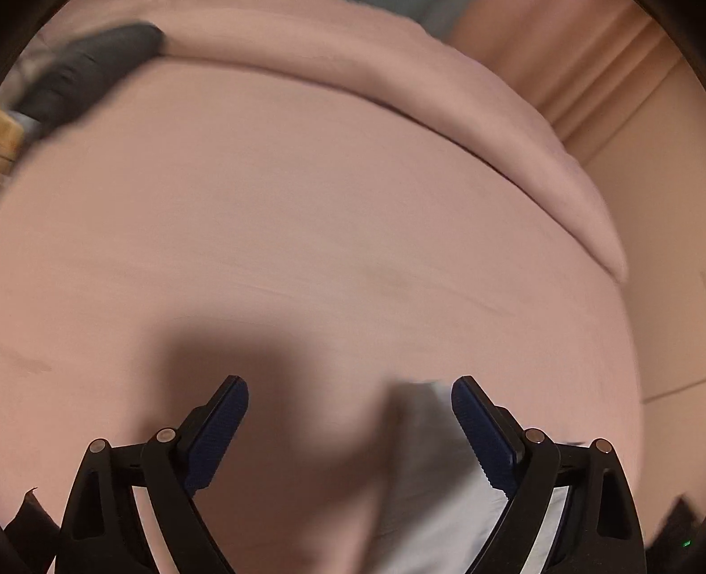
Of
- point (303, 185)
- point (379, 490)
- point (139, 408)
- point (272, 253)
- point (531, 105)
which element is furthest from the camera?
point (531, 105)

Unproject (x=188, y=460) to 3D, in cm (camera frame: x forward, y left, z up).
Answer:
(5.5, 4.6, -4.8)

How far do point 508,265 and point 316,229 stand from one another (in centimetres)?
21.9

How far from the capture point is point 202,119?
7.95 inches

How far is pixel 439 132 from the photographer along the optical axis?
1.185 feet

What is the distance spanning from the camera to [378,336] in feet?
0.572

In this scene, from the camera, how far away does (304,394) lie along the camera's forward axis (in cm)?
14.2

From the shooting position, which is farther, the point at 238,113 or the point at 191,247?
the point at 238,113

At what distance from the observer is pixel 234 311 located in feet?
0.480

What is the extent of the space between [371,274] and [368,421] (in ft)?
0.325

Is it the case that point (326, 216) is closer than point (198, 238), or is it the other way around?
point (198, 238)

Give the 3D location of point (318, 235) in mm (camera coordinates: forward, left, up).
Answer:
(192, 24, 36)

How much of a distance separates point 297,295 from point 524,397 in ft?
0.714

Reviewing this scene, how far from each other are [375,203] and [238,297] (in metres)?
0.141

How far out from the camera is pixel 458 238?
25.8 centimetres

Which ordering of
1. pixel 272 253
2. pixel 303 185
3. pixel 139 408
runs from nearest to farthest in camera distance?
pixel 139 408 → pixel 272 253 → pixel 303 185

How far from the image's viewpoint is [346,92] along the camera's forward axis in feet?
1.054

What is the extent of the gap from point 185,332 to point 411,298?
152 millimetres

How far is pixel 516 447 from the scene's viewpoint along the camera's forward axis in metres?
0.062

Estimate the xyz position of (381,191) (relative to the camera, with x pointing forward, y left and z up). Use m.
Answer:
(0.241, -0.026, 0.087)

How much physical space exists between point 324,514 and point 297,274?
0.146m

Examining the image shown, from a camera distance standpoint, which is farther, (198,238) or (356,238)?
(356,238)

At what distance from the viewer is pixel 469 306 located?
221 millimetres
